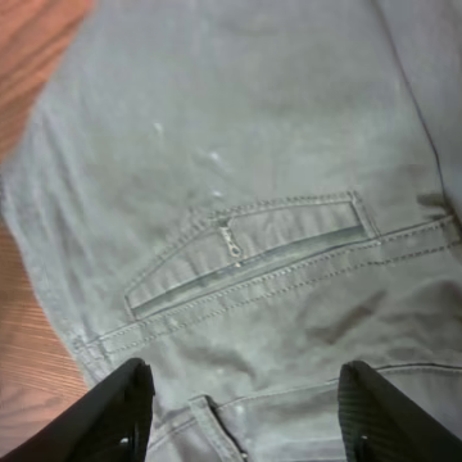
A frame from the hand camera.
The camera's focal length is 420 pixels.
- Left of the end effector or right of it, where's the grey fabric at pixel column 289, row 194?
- Right
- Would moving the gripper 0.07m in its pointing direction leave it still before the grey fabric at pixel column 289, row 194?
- Yes
